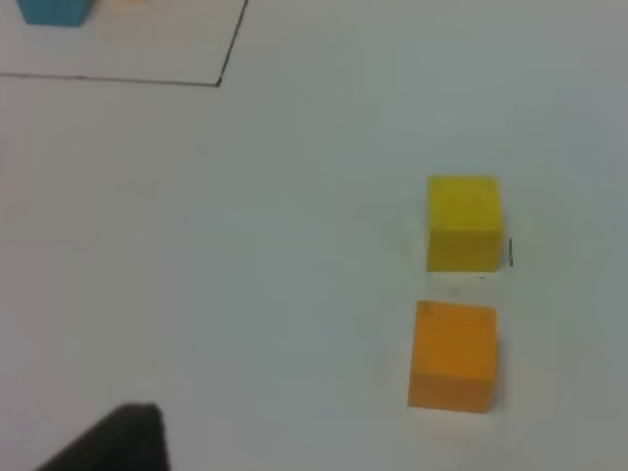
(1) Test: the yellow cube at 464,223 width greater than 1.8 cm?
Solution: yes
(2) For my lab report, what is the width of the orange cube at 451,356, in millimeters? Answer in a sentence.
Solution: The orange cube at 451,356 has a width of 40 mm.
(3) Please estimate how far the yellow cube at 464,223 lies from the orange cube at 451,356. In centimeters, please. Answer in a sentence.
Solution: Measured point to point, the yellow cube at 464,223 and the orange cube at 451,356 are 8.2 cm apart.
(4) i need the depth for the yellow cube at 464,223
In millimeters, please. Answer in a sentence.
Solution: From the lens, the yellow cube at 464,223 is about 403 mm away.
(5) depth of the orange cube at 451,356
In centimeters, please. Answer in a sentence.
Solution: Seen from the camera, the orange cube at 451,356 lies at a depth of 35.5 cm.
